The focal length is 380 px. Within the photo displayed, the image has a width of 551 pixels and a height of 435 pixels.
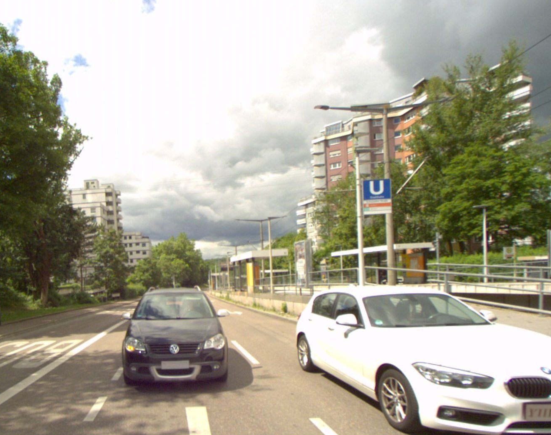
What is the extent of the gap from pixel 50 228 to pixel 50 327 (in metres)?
15.6

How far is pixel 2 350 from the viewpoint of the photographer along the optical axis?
868cm

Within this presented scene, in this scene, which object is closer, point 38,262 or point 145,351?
point 145,351

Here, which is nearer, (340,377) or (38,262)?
(340,377)

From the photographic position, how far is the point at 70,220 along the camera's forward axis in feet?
89.6

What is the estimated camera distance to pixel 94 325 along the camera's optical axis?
15.0 metres

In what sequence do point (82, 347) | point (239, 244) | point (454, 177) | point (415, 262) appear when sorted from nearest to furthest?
1. point (82, 347)
2. point (415, 262)
3. point (454, 177)
4. point (239, 244)

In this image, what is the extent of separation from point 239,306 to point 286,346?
18220 mm

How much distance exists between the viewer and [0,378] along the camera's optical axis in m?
5.80

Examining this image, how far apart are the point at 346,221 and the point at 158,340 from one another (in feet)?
183

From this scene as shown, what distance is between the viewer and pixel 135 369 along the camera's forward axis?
472cm

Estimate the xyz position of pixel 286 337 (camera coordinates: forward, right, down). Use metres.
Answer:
(11.36, 0.29, 3.56)

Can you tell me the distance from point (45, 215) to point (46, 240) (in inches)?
74.8

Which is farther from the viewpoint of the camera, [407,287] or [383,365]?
[407,287]

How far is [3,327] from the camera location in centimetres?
1307

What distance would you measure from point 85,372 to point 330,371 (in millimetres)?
4652

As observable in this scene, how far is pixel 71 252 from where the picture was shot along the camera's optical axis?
97.5ft

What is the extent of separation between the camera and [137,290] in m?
55.5

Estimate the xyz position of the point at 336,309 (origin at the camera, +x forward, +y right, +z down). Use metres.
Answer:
(6.33, 0.89, 1.47)

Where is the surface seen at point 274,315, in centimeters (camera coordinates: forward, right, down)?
(1760, -10, 449)

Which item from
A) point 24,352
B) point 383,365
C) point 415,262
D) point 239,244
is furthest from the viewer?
point 239,244

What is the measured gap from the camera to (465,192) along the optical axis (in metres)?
48.1

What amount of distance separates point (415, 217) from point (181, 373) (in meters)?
49.9
